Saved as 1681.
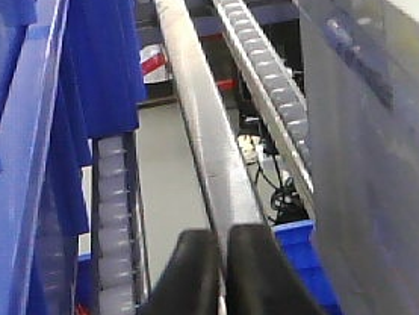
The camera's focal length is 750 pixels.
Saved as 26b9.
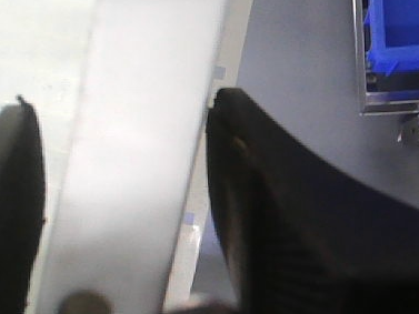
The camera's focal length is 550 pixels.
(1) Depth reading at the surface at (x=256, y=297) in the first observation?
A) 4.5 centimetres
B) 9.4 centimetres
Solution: B
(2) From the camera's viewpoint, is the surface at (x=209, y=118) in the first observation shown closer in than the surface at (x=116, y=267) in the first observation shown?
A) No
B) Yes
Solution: A
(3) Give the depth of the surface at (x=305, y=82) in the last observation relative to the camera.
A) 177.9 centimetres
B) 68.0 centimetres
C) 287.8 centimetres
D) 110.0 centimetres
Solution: D
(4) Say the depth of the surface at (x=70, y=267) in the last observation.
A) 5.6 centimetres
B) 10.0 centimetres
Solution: B
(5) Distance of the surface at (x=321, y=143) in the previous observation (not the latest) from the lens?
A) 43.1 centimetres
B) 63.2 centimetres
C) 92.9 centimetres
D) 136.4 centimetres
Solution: A
